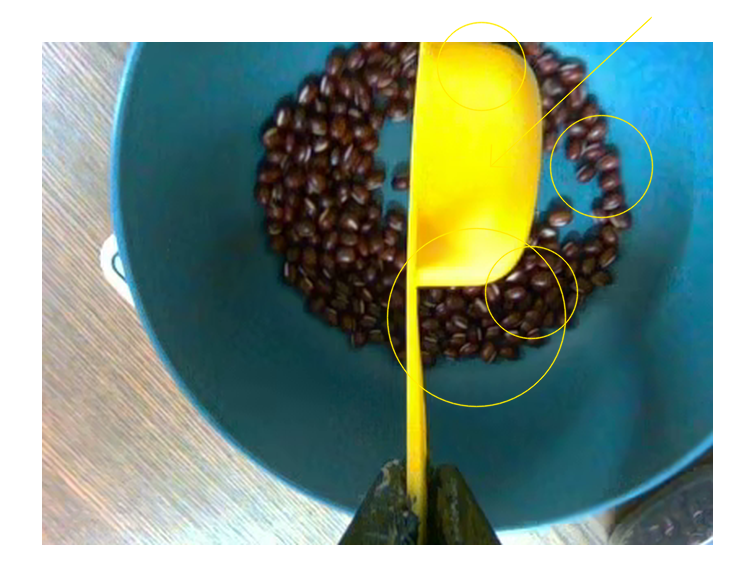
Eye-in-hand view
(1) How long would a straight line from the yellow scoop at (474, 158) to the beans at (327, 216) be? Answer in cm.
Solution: ~7.5 cm
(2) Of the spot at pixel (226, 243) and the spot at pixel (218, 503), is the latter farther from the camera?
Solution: yes
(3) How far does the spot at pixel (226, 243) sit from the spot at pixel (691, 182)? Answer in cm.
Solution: ~14.4 cm
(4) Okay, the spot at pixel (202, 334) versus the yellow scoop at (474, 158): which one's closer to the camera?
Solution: the yellow scoop at (474, 158)
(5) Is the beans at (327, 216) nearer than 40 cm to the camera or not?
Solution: yes
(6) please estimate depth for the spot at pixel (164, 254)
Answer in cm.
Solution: ~14.7 cm
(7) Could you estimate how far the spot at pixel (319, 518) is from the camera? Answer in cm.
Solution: ~26.7 cm
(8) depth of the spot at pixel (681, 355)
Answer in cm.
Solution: ~14.6 cm
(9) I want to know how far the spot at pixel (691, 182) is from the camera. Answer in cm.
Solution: ~15.0 cm
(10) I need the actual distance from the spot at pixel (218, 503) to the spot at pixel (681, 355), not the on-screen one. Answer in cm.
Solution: ~22.7 cm
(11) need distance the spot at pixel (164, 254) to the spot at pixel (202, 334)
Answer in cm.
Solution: ~2.4 cm
